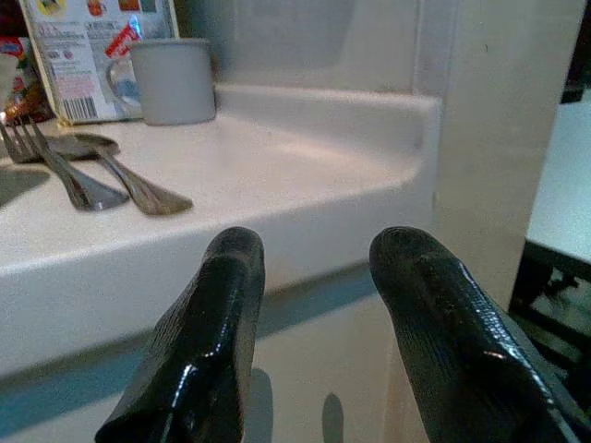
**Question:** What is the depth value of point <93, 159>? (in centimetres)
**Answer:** 24.1

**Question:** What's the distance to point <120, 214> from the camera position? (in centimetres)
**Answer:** 15.0

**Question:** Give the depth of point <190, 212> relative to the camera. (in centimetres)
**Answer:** 15.0

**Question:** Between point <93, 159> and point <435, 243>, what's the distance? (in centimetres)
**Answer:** 22.7

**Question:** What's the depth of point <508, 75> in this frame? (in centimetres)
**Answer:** 18.9

